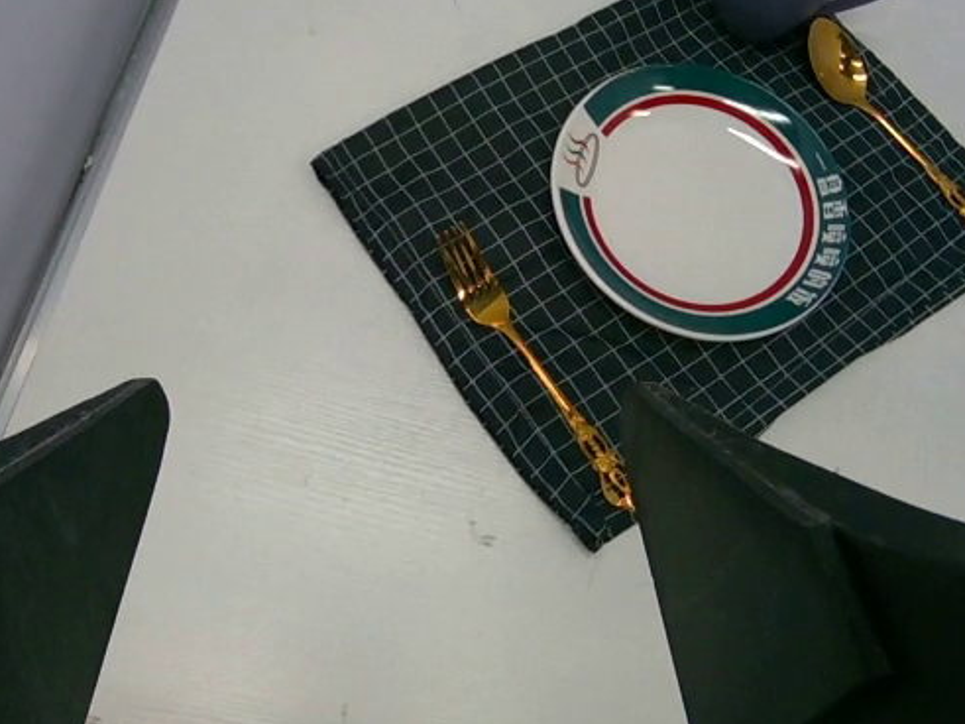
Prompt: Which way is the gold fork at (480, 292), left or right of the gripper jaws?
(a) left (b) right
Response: b

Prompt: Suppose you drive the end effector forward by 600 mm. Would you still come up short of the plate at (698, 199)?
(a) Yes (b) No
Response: b

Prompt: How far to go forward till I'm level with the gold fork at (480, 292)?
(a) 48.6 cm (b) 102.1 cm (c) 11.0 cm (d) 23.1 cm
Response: d

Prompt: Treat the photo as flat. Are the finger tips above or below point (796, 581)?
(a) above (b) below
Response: a

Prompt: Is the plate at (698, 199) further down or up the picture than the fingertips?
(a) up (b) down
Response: a

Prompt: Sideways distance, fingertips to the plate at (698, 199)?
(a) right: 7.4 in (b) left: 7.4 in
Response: a

